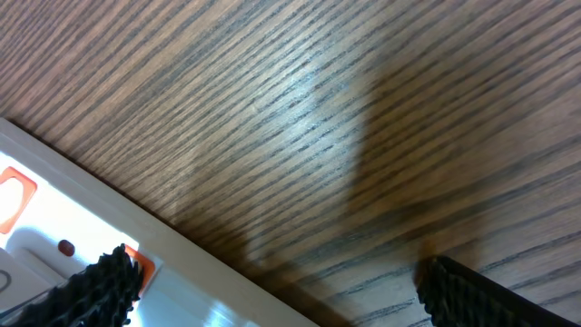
1. is the socket near (x=82, y=231) closer than 4.7 cm to the camera
No
2. Estimate the camera's range to the point at (x=475, y=297). (Unit: cm)
7 cm
3. Depth of the point at (x=349, y=102) from the viewer in cm?
9 cm
4. How far from the camera would you say the point at (x=548, y=123) is in cm?
8 cm
5. the depth at the point at (x=39, y=190) in cm?
11 cm
6. Does the point at (x=239, y=245) fall at a range of less than 20 cm from the camera?
Yes
